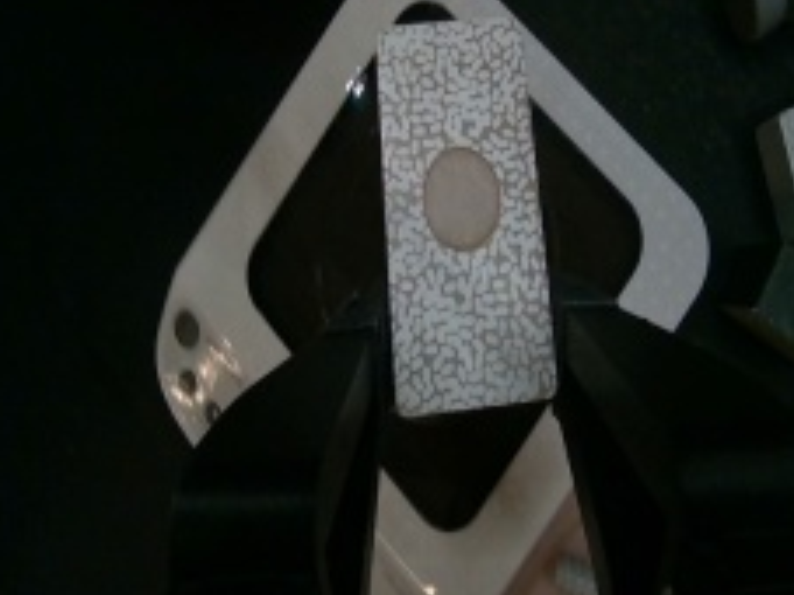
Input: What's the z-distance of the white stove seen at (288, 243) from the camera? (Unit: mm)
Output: around 232 millimetres
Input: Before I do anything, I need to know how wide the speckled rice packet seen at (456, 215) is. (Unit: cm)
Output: around 3.4 centimetres
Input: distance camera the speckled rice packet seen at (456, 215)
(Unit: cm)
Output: around 12.3 centimetres
